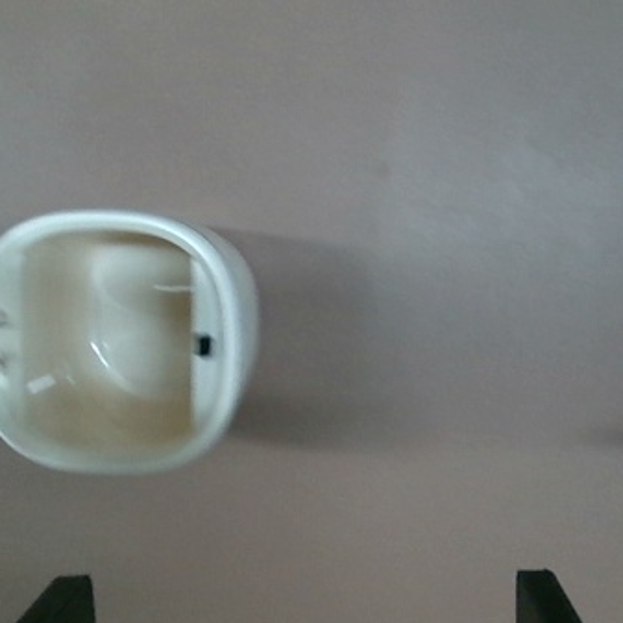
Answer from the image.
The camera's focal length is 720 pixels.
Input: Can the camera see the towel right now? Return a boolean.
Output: false
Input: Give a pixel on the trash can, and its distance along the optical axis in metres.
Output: (128, 339), 0.463 m
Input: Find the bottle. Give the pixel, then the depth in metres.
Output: not in the image
